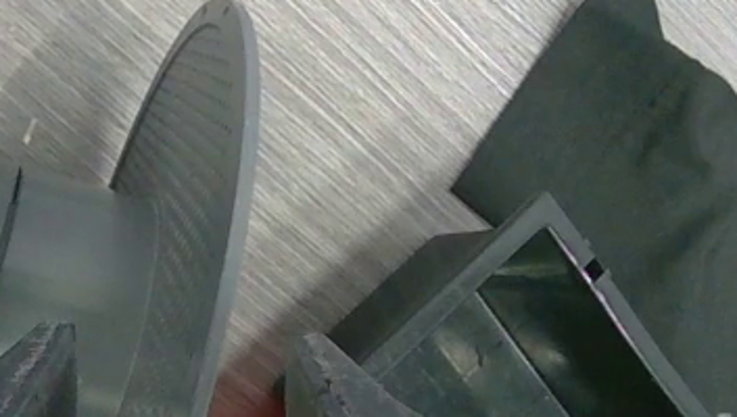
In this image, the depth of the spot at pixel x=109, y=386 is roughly 208 mm.
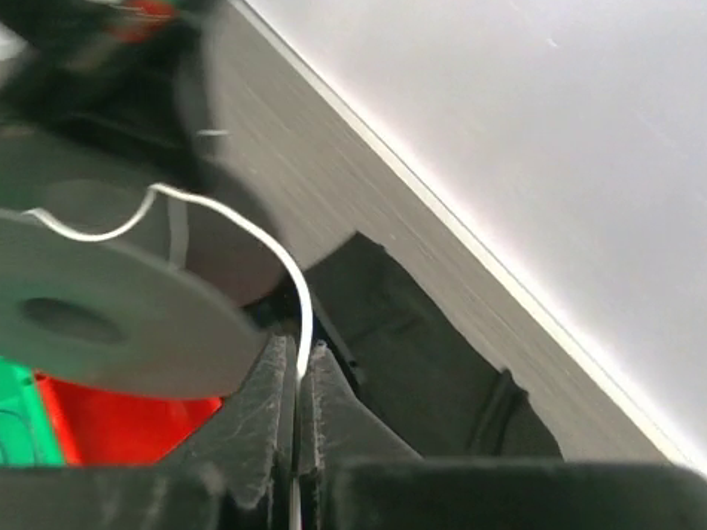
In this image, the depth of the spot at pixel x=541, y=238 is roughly 734 mm.
